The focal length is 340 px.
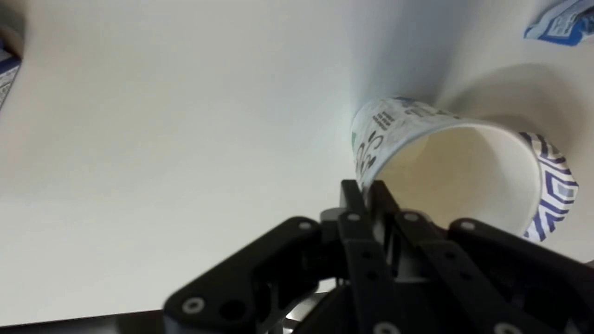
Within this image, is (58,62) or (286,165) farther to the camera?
(286,165)

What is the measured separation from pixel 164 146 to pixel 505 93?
0.271 m

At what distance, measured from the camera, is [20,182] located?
0.280 metres

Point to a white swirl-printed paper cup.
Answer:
(448, 167)

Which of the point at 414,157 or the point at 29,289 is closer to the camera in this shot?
the point at 414,157

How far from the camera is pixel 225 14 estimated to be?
220 mm

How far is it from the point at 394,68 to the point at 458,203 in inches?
4.19

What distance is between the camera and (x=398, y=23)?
23.2cm

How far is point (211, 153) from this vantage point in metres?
0.278

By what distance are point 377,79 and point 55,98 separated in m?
0.232

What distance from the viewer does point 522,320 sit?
0.236ft

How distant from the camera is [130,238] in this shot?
12.64 inches

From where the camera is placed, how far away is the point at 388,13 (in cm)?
22.8

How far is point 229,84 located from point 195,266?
0.197 m

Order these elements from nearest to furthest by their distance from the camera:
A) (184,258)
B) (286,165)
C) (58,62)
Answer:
(58,62) → (286,165) → (184,258)

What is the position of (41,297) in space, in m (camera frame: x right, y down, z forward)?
(-0.271, 0.136, 0.357)

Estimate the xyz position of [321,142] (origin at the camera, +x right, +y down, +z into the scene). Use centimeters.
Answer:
(1.7, -2.1, 28.0)

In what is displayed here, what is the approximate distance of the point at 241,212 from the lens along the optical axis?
314 mm
